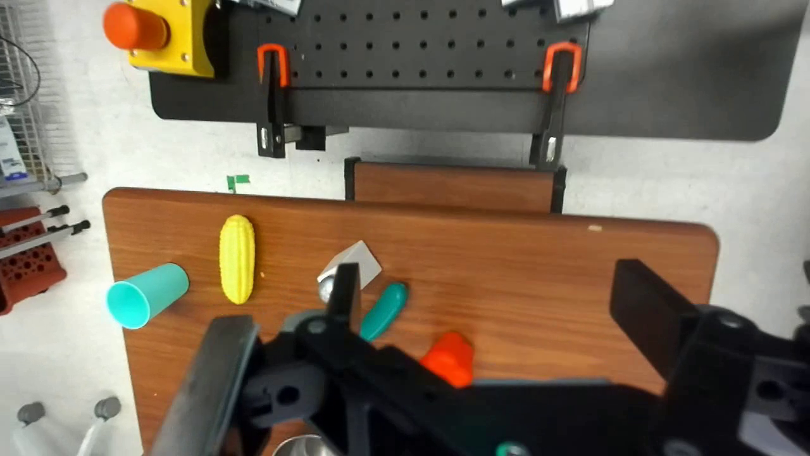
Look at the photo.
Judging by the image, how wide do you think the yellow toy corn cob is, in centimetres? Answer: 3.6 centimetres
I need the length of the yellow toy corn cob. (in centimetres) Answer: 9.2 centimetres
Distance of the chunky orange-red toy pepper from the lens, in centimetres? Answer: 39.2 centimetres
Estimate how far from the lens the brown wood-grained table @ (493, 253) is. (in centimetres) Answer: 42.2 centimetres
